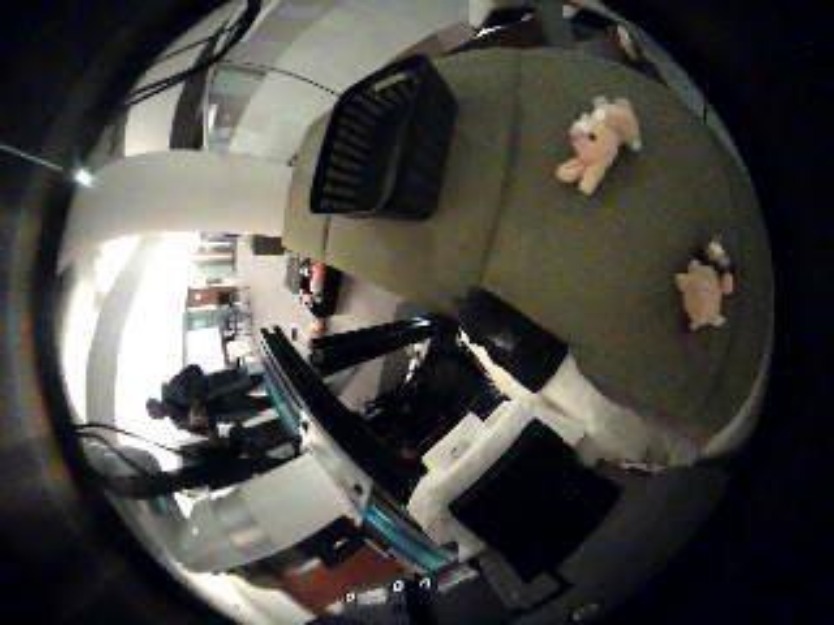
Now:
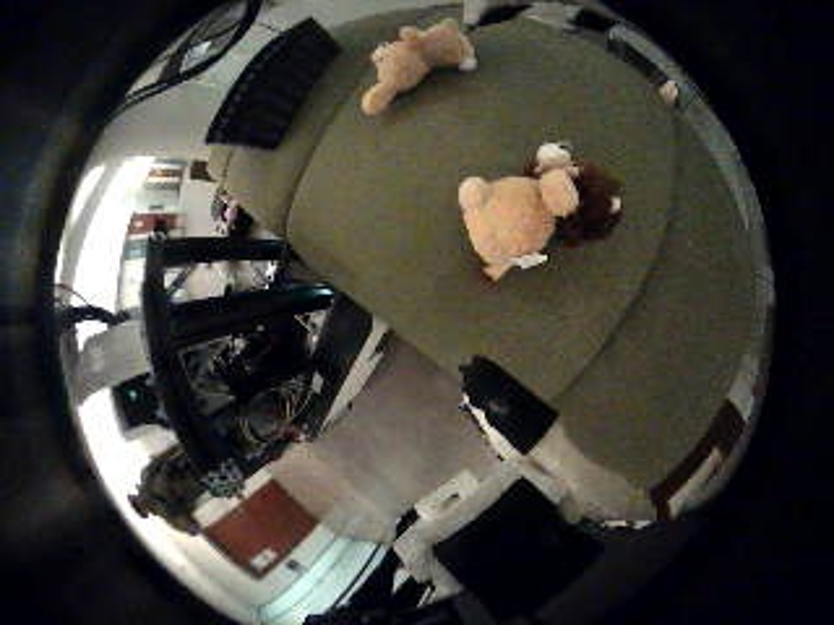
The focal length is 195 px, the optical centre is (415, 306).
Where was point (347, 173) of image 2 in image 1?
[565, 253]
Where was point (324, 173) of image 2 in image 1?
[530, 251]
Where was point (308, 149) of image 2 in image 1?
[490, 223]
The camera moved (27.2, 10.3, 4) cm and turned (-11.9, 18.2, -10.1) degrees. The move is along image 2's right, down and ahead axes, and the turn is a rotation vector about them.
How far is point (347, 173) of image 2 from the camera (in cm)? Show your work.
In image 1: (565, 253)
Lens distortion: too large to triangulate
Estimated depth ≈ 26.1 cm
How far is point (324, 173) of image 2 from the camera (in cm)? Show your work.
In image 1: (530, 251)
Lens distortion: too large to triangulate
Estimated depth ≈ 27.7 cm
